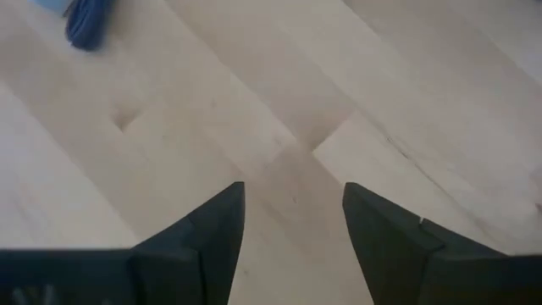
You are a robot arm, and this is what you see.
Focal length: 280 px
The camera is separated from the spot at (31, 191) by 0.220 m.
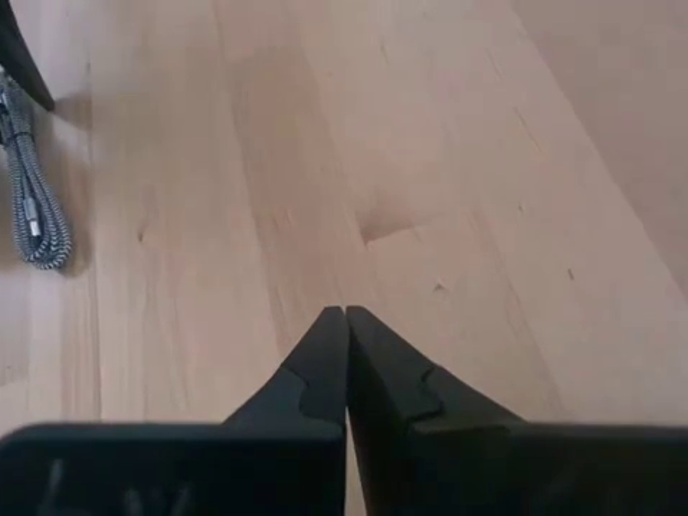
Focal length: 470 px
The camera is separated from the spot at (228, 384) by 0.191 m.
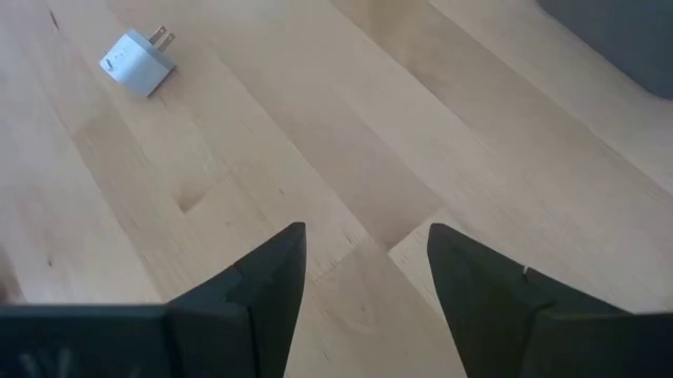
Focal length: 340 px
The camera is separated from the spot at (654, 99) by 0.200 m.
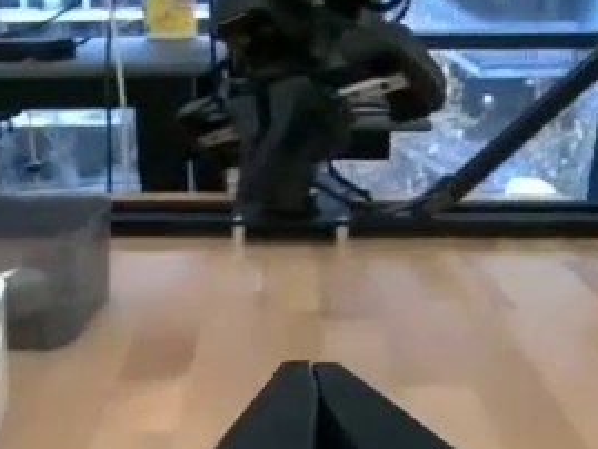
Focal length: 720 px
The camera is separated from the spot at (214, 207) by 0.800 m.
